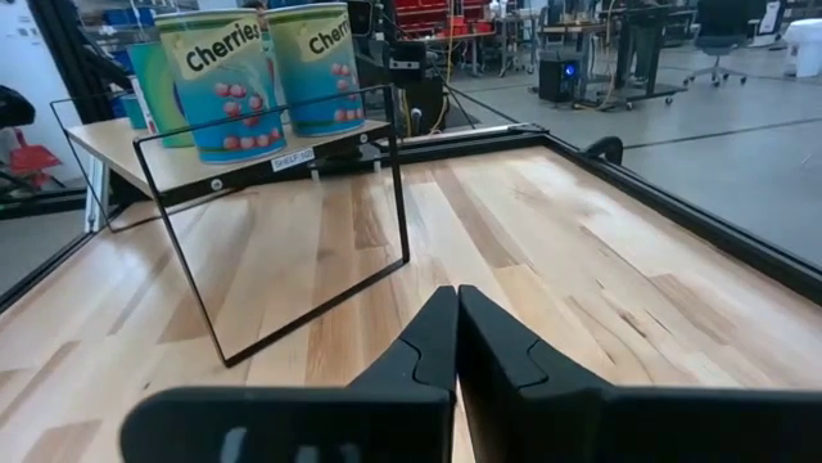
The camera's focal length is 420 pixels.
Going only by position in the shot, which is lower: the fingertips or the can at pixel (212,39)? In the shot, the fingertips appear lower than the can at pixel (212,39).
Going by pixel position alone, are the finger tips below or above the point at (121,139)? The finger tips appear below the point at (121,139) in the camera image.
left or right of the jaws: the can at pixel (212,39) Going by the photo, left.
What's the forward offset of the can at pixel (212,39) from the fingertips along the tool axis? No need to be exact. Roughly 0.21 m.
